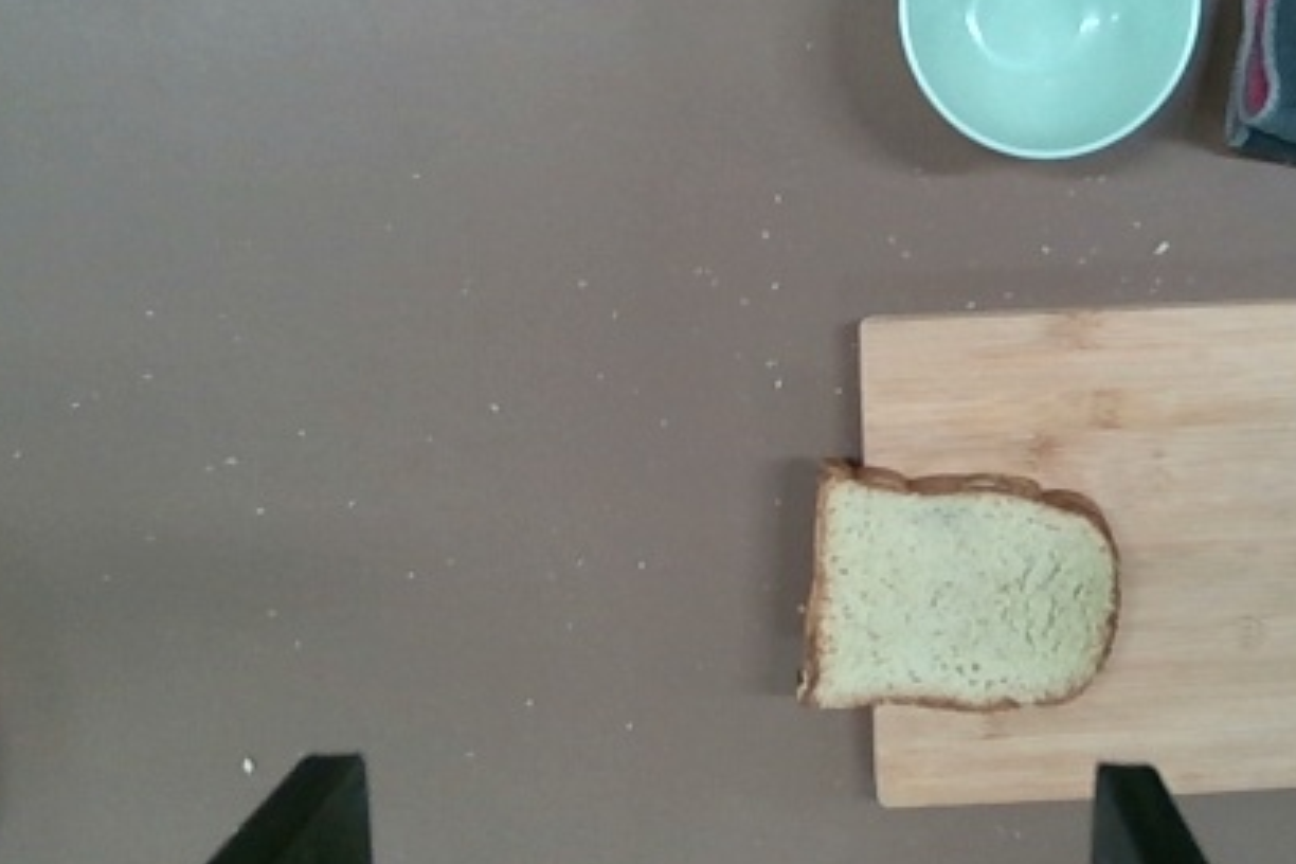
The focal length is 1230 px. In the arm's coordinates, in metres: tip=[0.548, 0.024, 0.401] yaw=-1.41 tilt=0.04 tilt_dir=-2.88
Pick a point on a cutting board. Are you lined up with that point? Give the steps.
Cutting board: at (1180, 417)
Spot straight below the gripper: (788, 337)
Gap right in the picture ≈ 0.178 m
Gap up in the picture ≈ -0.038 m
Picture right, in the arm's axes = (cos(yaw), sin(yaw)) = (cos(-1.41), sin(-1.41)) = (0.160, -0.987)
Picture up, in the arm's axes = (-sin(yaw), cos(yaw)) = (0.987, 0.160)
Move = gap right × picture right + gap up × picture up = 0.178 × (0.160, -0.987) + (-0.038) × (0.987, 0.160) = (-0.009, -0.182) m
New position = tip + move = (0.548, 0.024) + (-0.009, -0.182) = (0.539, -0.158) m
Distance to move = √((-0.009)² + (-0.182)²) = 0.182 m
Lined up (within 0.02 m)? 0.182 ≥ 0.02, so no
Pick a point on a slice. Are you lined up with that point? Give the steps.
Slice: at (967, 592)
Spot straight below the gripper: (788, 337)
Gap right in the picture ≈ 0.080 m
Gap up in the picture ≈ -0.113 m
Picture right, in the arm's axes = (cos(yaw), sin(yaw)) = (cos(-1.41), sin(-1.41)) = (0.160, -0.987)
Picture up, in the arm's axes = (-sin(yaw), cos(yaw)) = (0.987, 0.160)
Move = gap right × picture right + gap up × picture up = 0.080 × (0.160, -0.987) + (-0.113) × (0.987, 0.160) = (-0.099, -0.097) m
New position = tip + move = (0.548, 0.024) + (-0.099, -0.097) = (0.449, -0.073) m
Distance to move = √((-0.099)² + (-0.097)²) = 0.139 m
Lined up (within 0.02 m)? 0.139 ≥ 0.02, so no
